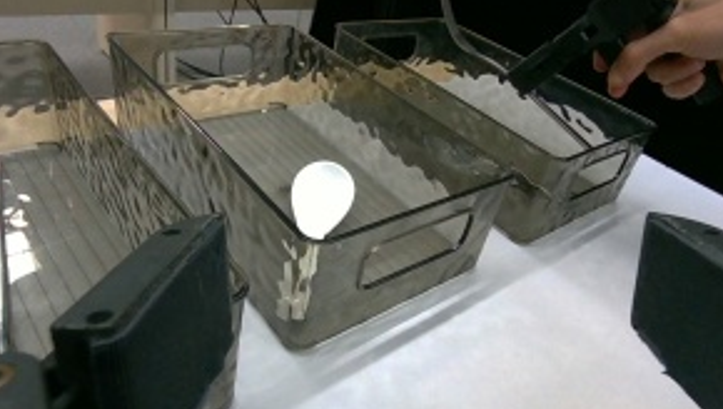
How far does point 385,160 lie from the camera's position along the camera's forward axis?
41.8cm

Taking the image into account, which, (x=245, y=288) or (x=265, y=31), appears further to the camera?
(x=265, y=31)

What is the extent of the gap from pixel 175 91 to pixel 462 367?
0.311 meters

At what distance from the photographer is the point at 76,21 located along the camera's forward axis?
146.6cm

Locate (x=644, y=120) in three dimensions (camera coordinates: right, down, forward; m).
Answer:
(0.239, -0.070, 0.442)

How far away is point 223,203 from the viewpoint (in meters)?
0.300

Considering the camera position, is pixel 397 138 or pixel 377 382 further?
pixel 397 138

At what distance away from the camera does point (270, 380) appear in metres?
0.267

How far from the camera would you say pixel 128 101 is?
384mm

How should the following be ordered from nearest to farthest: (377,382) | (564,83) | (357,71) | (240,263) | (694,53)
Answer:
(377,382)
(240,263)
(694,53)
(357,71)
(564,83)

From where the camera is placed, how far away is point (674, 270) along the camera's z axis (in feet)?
0.269

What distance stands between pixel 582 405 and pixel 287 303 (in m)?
0.166

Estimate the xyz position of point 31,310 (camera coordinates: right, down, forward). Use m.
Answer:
(-0.161, 0.052, 0.273)

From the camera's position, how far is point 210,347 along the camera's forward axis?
3.56 inches

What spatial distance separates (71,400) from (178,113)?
27.5 cm

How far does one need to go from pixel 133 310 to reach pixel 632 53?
386mm

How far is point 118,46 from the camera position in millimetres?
380

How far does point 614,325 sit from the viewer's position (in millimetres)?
341

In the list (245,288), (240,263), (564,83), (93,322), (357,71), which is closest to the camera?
(93,322)

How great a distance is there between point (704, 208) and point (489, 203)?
0.308 meters

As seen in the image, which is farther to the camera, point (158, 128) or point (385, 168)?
point (385, 168)

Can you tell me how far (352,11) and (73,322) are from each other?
4.985 feet

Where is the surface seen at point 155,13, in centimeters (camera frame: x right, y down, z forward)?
(-58.5, -54.6, 157.9)
